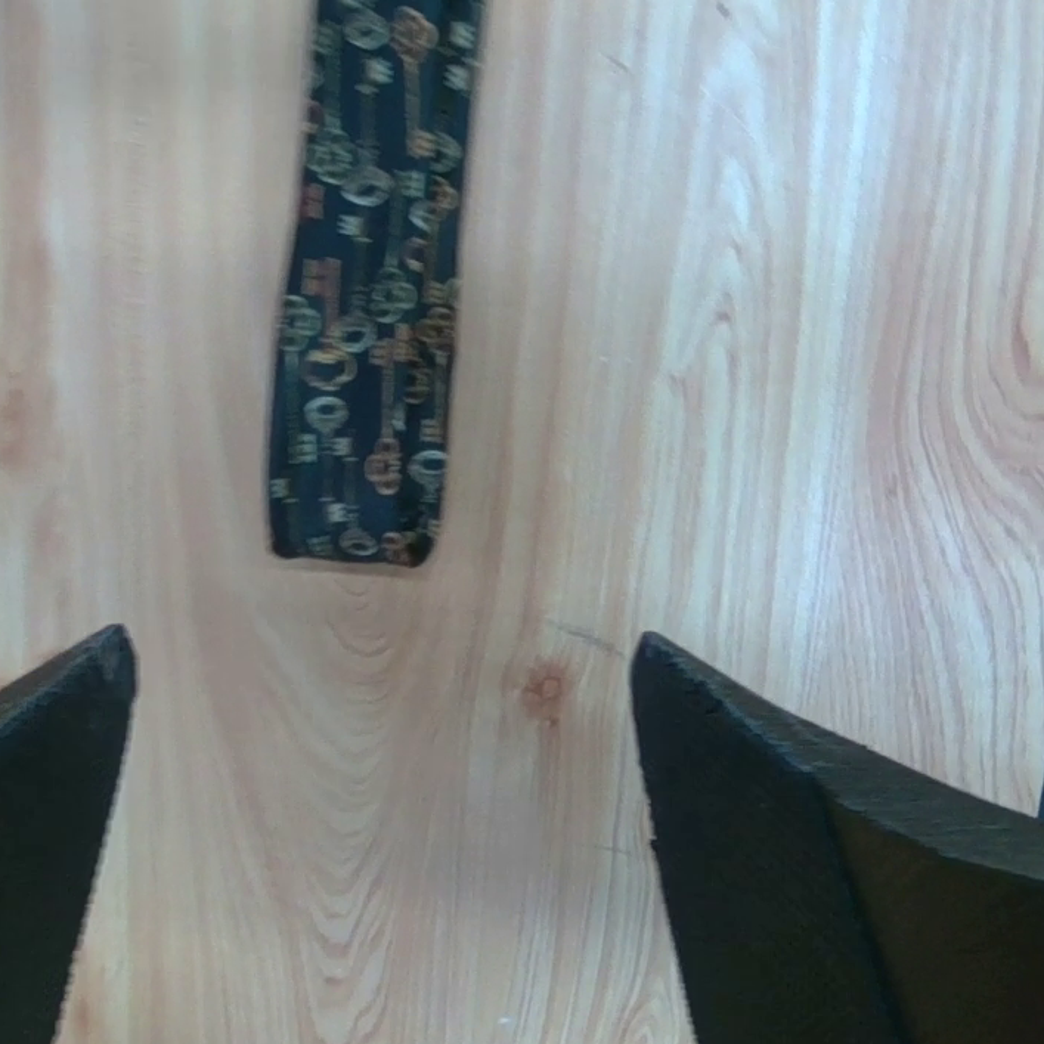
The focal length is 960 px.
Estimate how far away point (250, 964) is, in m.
0.280
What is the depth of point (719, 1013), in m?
0.111
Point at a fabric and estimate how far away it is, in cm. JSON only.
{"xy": [369, 297], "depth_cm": 21.9}
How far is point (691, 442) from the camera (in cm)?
22.9
